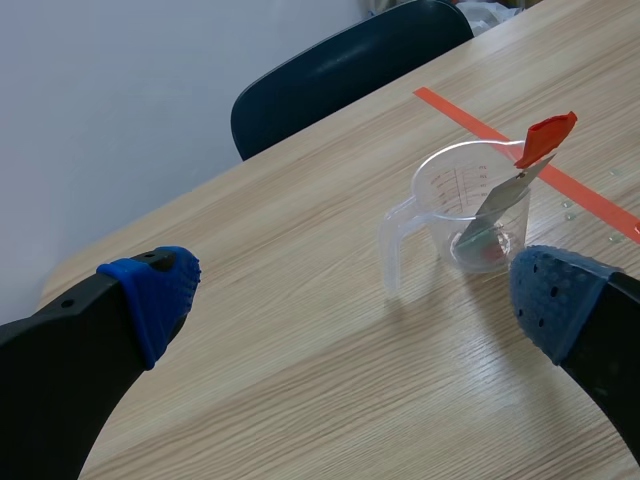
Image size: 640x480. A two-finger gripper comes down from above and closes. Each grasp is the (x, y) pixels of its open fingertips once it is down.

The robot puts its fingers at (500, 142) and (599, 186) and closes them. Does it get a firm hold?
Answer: Yes

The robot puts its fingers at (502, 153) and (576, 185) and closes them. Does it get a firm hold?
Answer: Yes

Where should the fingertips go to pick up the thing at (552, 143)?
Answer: [[520, 142], [560, 192]]

